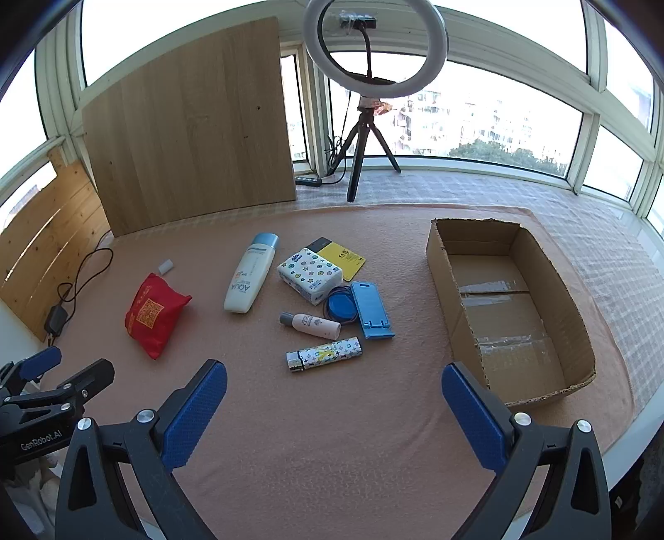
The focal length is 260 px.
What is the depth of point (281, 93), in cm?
36.6
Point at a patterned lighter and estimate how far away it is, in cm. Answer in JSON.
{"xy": [324, 353], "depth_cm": 26.8}
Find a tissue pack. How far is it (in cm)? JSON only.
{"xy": [311, 271], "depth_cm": 32.5}
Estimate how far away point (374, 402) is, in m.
0.238
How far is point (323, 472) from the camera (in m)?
0.193
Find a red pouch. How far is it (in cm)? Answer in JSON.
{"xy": [154, 313], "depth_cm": 27.5}
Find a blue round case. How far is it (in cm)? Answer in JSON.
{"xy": [340, 306], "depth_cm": 30.4}
